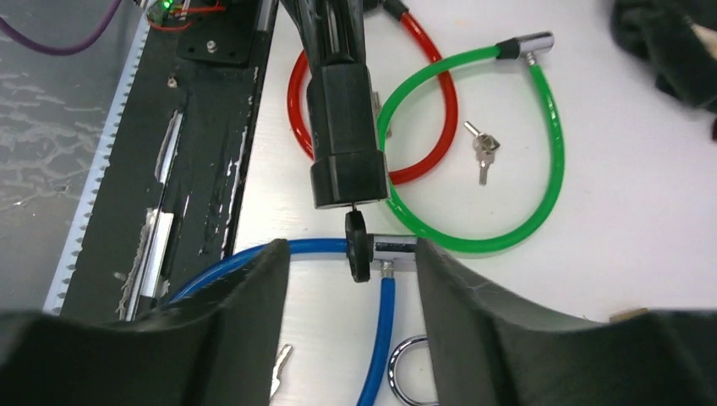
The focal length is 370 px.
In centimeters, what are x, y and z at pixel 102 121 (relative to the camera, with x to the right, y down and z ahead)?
(-23.2, -7.6, 33.1)

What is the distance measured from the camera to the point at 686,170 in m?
0.37

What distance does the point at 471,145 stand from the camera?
1.179 ft

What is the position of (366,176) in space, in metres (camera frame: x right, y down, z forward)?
(0.003, -0.009, 0.122)

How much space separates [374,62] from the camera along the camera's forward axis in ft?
1.26

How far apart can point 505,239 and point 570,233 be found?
7.1 cm

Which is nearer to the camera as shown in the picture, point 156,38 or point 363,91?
point 363,91

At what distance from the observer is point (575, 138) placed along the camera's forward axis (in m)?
0.37

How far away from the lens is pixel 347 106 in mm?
124

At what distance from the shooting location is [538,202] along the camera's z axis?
0.34 meters

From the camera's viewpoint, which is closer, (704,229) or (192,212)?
(192,212)

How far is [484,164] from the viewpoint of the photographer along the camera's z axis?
1.152ft

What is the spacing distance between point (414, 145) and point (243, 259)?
0.618 feet

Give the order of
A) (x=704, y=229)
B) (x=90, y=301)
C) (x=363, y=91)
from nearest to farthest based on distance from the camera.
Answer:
(x=363, y=91)
(x=90, y=301)
(x=704, y=229)

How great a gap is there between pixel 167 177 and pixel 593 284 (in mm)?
389

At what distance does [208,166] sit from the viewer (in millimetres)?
327

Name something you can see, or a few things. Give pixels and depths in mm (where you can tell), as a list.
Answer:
- black disc (357, 246)
- black barrel (342, 127): 123 mm

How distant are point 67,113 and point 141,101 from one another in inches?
2.55
